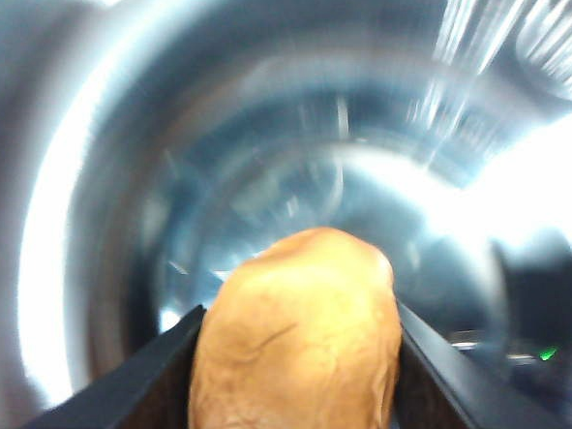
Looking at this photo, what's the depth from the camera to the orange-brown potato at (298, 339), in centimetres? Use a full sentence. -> Along the camera's viewing axis, the orange-brown potato at (298, 339) is 8.3 centimetres out.
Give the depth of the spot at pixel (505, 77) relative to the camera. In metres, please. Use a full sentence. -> Looking through the camera, the spot at pixel (505, 77) is about 0.150 metres away.
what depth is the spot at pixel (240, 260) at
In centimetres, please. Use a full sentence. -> In this image, the depth of the spot at pixel (240, 260) is roughly 13.5 centimetres.
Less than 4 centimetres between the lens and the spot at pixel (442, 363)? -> nope
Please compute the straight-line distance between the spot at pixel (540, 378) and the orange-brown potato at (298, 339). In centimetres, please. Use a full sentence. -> Measured in 3D, the distance from the spot at pixel (540, 378) to the orange-brown potato at (298, 339) is 11.7 centimetres.
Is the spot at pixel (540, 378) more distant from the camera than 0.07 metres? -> yep
